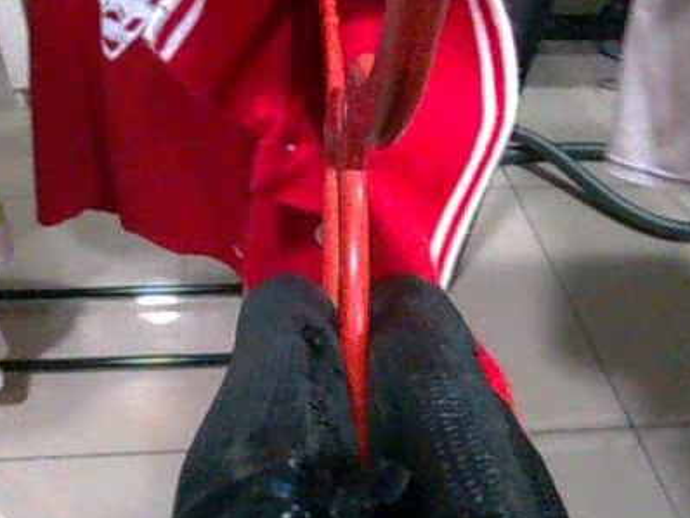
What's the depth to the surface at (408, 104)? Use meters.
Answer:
0.070 meters or so.
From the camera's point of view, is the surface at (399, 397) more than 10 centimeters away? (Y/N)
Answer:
N
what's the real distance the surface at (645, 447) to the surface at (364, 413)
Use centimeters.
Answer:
Roughly 102.9 centimeters in a straight line.
